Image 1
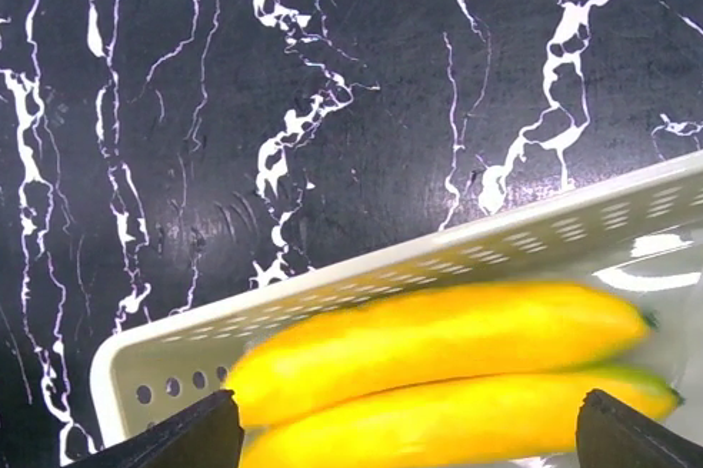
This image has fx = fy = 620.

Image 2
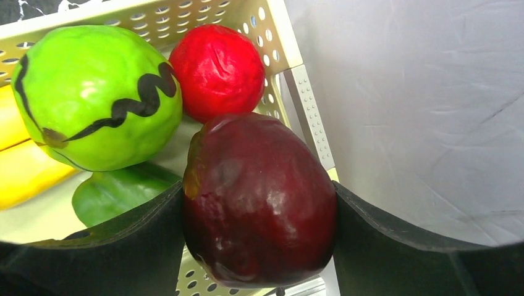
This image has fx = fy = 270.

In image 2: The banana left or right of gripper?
left
